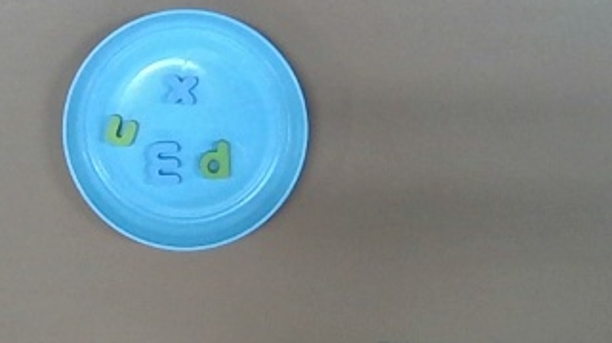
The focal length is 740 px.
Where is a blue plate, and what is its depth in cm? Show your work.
Location: (256, 185)
Opposite edges: (61, 130), (307, 130)
Size in pixels = 307 - 61 = 246 px
Actual size ~ 20.1 cm
Distance = focal length * actual size / size in pixels = 740 * 20.1 / 246 = 60.5 cm
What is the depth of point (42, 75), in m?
0.618
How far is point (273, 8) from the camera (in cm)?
61.5
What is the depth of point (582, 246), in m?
0.649
